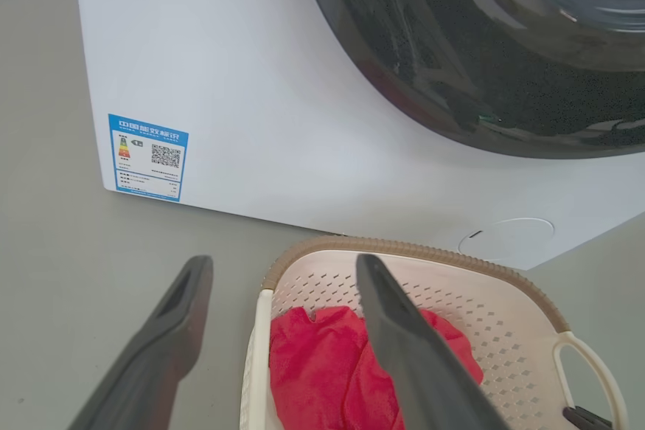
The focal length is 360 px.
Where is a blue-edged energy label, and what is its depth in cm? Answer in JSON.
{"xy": [147, 156], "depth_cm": 37.8}
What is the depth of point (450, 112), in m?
0.29
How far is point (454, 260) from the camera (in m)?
0.36
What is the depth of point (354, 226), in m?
0.47
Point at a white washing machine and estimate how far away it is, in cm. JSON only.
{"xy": [262, 105], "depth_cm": 32.9}
